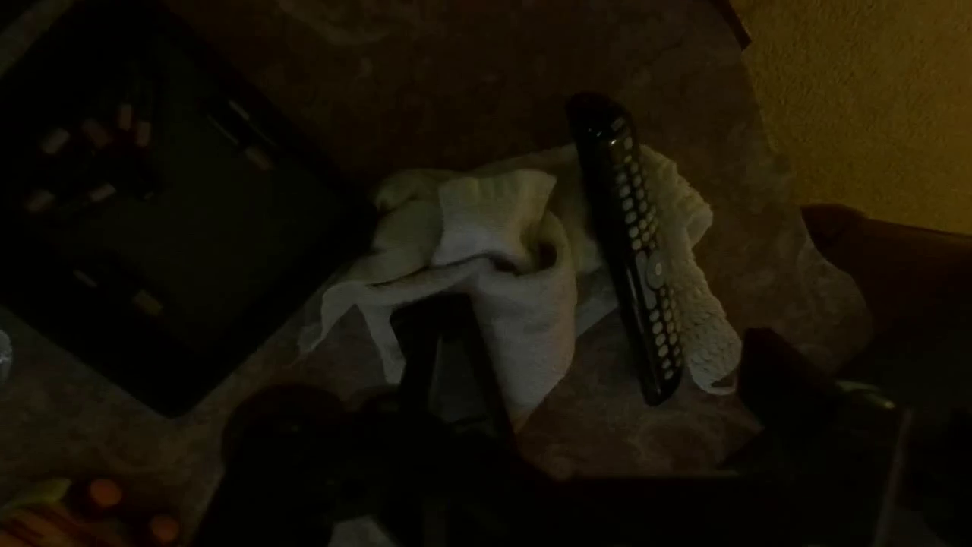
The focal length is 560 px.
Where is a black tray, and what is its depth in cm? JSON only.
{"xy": [175, 391], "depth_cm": 32.3}
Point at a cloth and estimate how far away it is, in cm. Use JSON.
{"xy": [525, 320], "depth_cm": 31.6}
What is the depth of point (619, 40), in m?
0.35
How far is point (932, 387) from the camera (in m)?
0.41
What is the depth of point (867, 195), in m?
1.06
